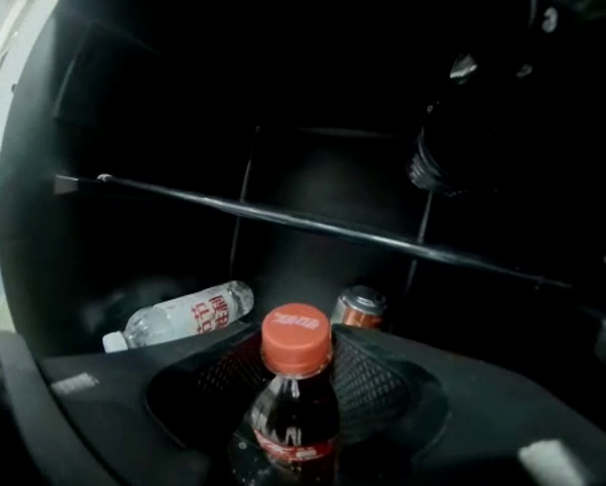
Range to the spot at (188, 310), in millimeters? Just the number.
234
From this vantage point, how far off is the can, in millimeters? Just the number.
232
